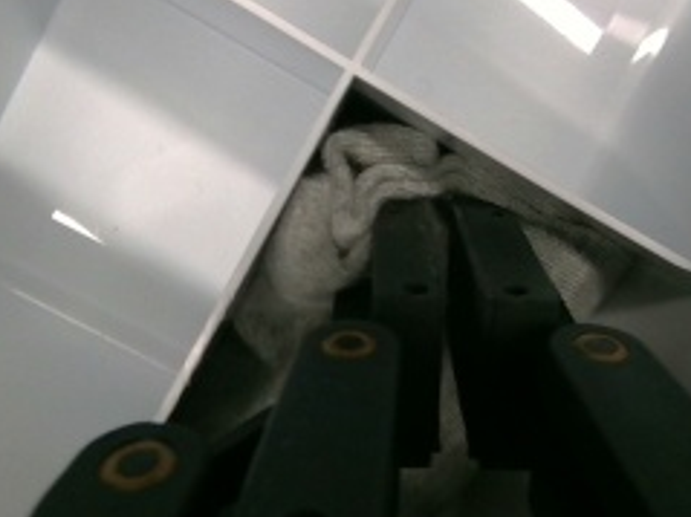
(1) Guess how far the spot at (x=672, y=148) is from the lens. Report lengths in mm.
Solution: 111 mm.
(2) In this picture, how far from the camera is the spot at (x=530, y=339), in mm?
Solution: 73 mm.
(3) The spot at (x=550, y=379) or the spot at (x=675, y=4): which one is nearer the camera?
Solution: The spot at (x=550, y=379).
(4) Depth to the spot at (x=637, y=105), please. Report lengths in mm.
Solution: 128 mm.
(5) Camera distance of the spot at (x=550, y=64), in mm?
Solution: 129 mm.
(6) Report the point-to-point distance between the spot at (x=530, y=339) and the spot at (x=550, y=64). Report lengths in mm.
Solution: 78 mm.
(7) Is the camera more than 80 mm away from the spot at (x=169, y=154)? Answer yes or no.
Solution: Yes.
(8) What's the distance between the spot at (x=637, y=105) and the spot at (x=550, y=379), in mm?
Solution: 87 mm.
